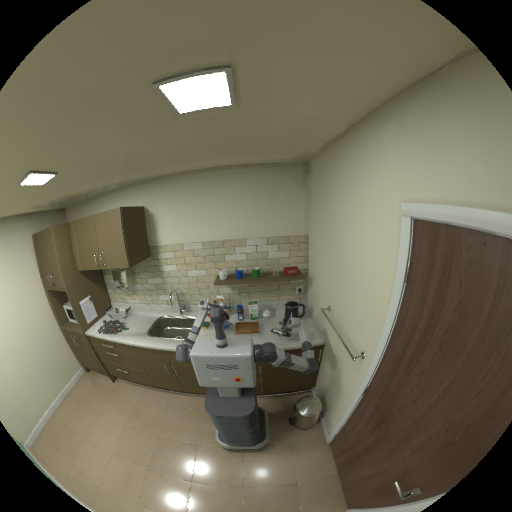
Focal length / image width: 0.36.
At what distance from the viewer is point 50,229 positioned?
41.75 inches

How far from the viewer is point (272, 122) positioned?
0.793m

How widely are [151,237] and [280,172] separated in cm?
156.2

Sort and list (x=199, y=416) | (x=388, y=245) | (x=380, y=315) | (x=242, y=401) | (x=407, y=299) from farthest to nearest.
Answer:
(x=199, y=416), (x=242, y=401), (x=380, y=315), (x=388, y=245), (x=407, y=299)

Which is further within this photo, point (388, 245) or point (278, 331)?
point (278, 331)

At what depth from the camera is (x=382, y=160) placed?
592 millimetres

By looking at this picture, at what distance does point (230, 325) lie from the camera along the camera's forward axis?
5.850 feet

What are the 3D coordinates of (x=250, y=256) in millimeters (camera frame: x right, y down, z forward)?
(-57, 5, 1905)

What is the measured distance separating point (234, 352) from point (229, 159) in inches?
59.14

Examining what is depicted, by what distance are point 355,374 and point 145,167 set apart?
2.214m

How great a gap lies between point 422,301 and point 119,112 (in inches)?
53.46

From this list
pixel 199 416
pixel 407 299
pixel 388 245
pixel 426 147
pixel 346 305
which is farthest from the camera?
pixel 199 416

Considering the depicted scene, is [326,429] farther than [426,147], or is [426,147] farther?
[326,429]

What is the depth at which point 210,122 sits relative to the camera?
0.736 metres

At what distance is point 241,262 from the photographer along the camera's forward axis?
6.296ft

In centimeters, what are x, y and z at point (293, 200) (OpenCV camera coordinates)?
(38.1, -56.4, 178.0)

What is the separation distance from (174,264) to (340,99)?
2.026m

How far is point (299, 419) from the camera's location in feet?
3.908

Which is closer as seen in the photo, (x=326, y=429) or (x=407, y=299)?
(x=407, y=299)

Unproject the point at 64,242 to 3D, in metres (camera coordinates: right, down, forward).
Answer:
(-2.141, -0.151, 1.242)

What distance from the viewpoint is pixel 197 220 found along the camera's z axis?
1805 mm

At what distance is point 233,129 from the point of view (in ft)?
2.814

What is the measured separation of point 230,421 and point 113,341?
4.925 feet
